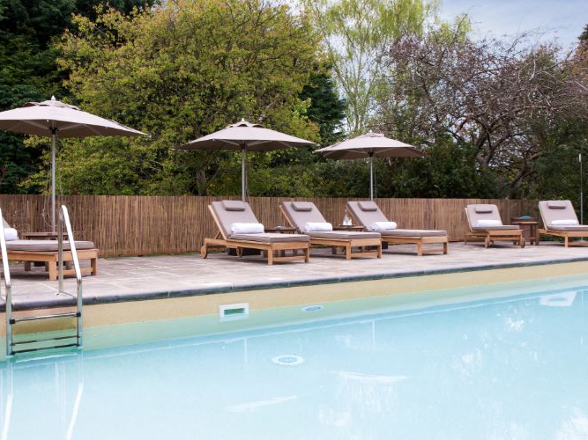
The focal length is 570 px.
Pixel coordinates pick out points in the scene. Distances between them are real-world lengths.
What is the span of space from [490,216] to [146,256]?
7144mm

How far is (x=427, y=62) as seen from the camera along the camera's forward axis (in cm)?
1529

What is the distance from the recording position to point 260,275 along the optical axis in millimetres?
6490

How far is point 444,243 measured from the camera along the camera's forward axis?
32.3 ft

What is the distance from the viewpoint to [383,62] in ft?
69.8

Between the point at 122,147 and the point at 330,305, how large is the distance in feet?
25.9

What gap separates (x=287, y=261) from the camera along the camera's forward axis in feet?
28.0

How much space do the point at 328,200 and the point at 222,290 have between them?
6899mm

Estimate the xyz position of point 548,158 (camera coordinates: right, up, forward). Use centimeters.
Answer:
(644, 155, 1468)

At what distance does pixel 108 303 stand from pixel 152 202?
4953 millimetres

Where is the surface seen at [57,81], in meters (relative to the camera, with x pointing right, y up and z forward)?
(-8.31, 4.88, 19.67)

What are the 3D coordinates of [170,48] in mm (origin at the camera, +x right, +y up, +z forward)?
(-2624, 3644, 11986)

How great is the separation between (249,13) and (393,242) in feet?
20.2

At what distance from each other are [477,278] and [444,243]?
2135mm

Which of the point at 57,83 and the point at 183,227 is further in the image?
the point at 57,83

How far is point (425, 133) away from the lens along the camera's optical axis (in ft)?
51.3

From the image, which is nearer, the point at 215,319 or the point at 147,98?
the point at 215,319

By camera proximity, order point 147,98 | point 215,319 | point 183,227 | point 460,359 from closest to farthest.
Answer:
1. point 460,359
2. point 215,319
3. point 183,227
4. point 147,98

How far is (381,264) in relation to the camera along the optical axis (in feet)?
26.3

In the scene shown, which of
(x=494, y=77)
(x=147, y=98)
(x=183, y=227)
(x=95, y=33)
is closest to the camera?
(x=183, y=227)

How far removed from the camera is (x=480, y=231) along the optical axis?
37.8ft

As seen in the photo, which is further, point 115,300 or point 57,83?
point 57,83

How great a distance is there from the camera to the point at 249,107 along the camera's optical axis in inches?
492
